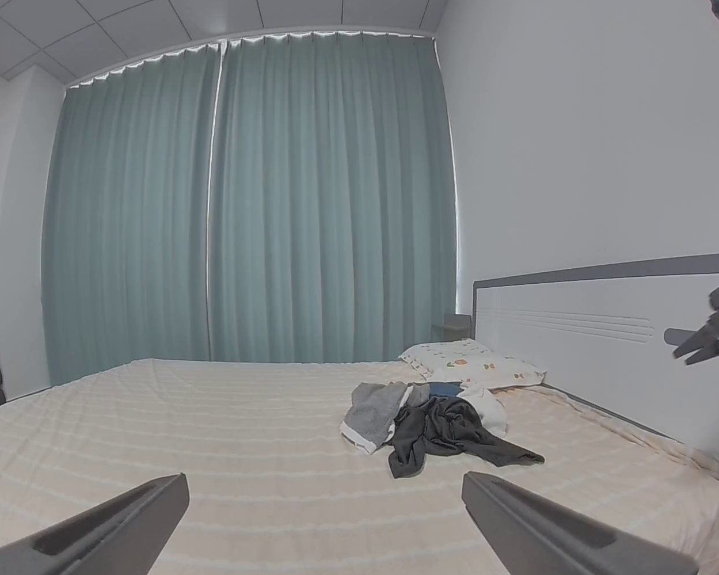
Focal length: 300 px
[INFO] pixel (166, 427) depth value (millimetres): 643
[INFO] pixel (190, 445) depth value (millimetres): 566
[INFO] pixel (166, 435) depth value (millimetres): 601
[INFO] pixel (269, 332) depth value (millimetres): 1924
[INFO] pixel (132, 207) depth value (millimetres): 1854
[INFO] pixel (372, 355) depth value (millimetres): 1992
